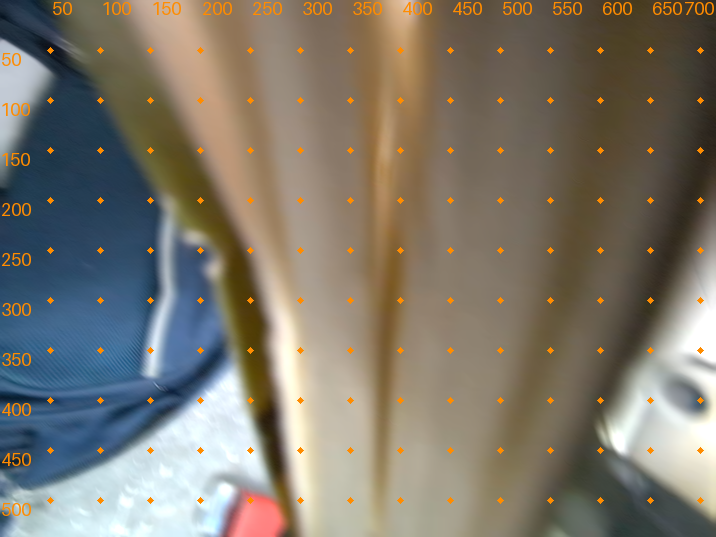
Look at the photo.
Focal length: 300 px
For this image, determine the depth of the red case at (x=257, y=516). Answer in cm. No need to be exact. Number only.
37
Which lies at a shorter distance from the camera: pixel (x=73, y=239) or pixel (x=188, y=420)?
pixel (x=73, y=239)
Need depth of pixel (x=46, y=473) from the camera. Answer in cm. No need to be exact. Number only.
21
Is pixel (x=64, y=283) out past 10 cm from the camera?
Yes
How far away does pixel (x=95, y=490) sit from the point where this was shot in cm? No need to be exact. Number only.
26
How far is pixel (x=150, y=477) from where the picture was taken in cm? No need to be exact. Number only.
30
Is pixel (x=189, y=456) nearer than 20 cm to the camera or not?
No
